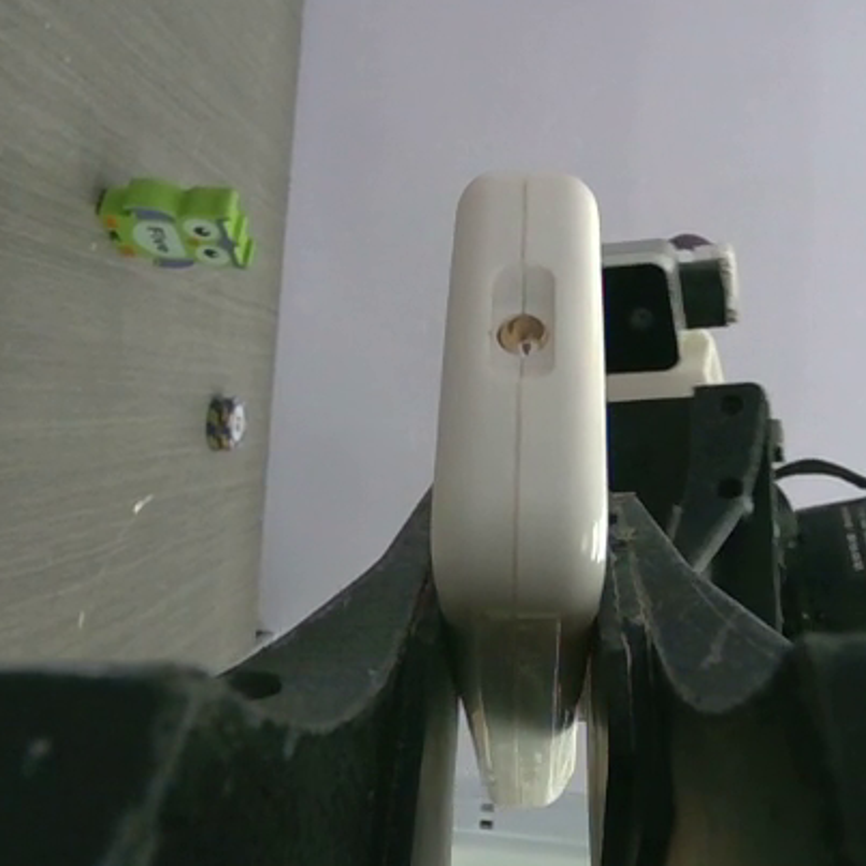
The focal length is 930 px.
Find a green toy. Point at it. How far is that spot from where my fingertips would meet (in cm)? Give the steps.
Where the fingertips would meet: at (534, 499), depth ≈ 14.9 cm
Green toy: at (177, 226), depth ≈ 47.8 cm
Ahead = object depth - fingertip depth = 47.8 - 14.9 = 32.9 cm
Right of the fingertips ≈ -19.2 cm
Down from the fingertips ≈ -10.0 cm
Distance = sqrt(ahead^2 + right^2 + down^2) = sqrt(32.9^2 + (-19.2)^2 + (-10.0)^2) = 39.4 cm
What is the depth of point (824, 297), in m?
0.913
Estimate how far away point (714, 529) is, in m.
0.252
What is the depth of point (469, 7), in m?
0.903
